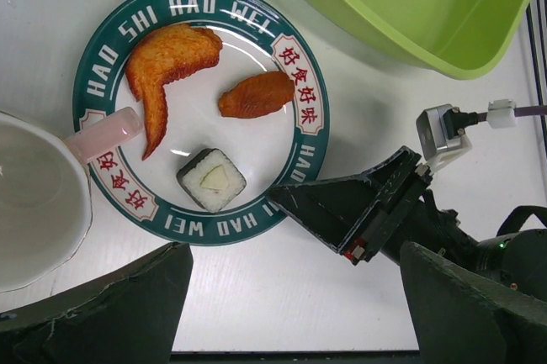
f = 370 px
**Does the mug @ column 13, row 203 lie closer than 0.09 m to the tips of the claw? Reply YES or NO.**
NO.

